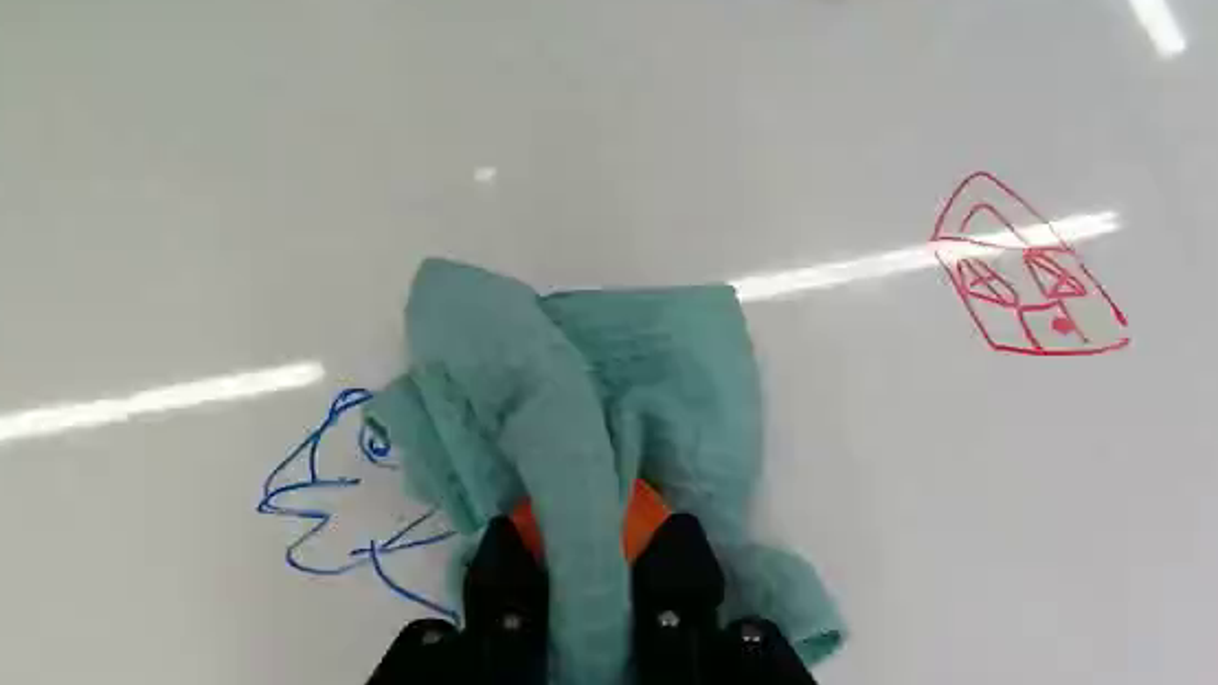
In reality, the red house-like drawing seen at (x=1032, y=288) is 0.094 m wide.
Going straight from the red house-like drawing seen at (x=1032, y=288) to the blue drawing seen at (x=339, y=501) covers 0.324 m.
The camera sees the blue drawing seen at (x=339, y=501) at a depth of 0.216 m.
